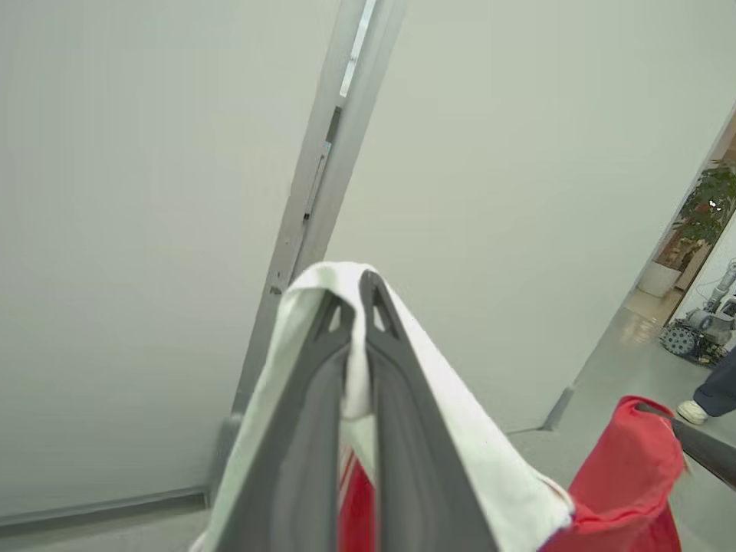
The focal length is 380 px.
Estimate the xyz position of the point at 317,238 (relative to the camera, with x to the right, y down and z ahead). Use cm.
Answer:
(-7.4, -5.4, 53.6)

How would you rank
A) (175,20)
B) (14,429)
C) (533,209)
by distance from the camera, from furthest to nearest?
(533,209), (14,429), (175,20)

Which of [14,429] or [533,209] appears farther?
[533,209]

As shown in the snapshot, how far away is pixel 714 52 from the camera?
83.5 centimetres

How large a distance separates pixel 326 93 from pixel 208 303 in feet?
1.036

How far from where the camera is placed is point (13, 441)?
1.445 feet

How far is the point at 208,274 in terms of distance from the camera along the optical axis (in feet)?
1.571

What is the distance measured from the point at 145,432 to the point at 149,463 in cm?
6.6

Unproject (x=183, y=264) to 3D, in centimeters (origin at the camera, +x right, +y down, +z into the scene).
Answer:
(-23.3, -1.5, 45.6)

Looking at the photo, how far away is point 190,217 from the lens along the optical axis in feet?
1.430

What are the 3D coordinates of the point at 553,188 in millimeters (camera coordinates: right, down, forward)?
(360, -172, 748)

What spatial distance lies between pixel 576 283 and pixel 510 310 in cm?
21.6

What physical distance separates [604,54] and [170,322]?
83.7 cm

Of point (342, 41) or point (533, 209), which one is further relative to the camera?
point (533, 209)

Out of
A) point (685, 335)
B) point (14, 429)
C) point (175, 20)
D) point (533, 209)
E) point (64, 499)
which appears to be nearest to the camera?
point (175, 20)

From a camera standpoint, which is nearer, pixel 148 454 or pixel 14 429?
pixel 14 429

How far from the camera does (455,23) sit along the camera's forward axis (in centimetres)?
49.9

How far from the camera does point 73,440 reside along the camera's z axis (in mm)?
481

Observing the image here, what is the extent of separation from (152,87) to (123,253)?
18.9 centimetres

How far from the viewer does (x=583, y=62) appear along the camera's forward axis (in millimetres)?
646

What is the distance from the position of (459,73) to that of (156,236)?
469mm

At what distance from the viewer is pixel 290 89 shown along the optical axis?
43.1 centimetres

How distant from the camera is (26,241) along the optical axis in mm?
361
